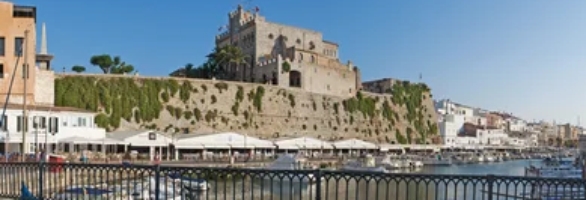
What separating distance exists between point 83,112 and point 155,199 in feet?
148

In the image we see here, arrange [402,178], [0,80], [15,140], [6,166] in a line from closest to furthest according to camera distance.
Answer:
[402,178]
[6,166]
[15,140]
[0,80]

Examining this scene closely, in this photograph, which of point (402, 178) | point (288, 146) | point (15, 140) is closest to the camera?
point (402, 178)

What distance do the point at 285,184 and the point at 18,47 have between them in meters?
27.8

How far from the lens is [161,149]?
58.8m

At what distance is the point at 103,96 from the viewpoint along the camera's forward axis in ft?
211

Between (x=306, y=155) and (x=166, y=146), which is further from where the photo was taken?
(x=306, y=155)

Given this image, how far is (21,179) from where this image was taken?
14.3 metres

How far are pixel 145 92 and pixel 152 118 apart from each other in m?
3.21

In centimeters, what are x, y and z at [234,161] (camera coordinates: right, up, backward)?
(-592, -622, -5795)

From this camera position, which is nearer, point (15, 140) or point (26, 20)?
point (15, 140)

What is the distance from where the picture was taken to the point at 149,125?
68.3 metres

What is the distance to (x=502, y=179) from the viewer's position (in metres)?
10.0

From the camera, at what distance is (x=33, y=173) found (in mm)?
14805

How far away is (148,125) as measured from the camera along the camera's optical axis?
68.1 metres

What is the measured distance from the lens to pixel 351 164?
209 feet

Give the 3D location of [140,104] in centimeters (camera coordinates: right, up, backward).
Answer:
(-1794, -53, -6782)

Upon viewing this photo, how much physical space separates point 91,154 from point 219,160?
14.1m

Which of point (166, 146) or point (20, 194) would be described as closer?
point (20, 194)

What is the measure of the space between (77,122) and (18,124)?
5956 millimetres

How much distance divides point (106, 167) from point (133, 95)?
57.6 meters

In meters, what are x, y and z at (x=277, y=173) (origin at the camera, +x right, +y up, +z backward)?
(-0.27, -1.33, -10.39)

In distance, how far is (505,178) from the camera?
32.8 ft
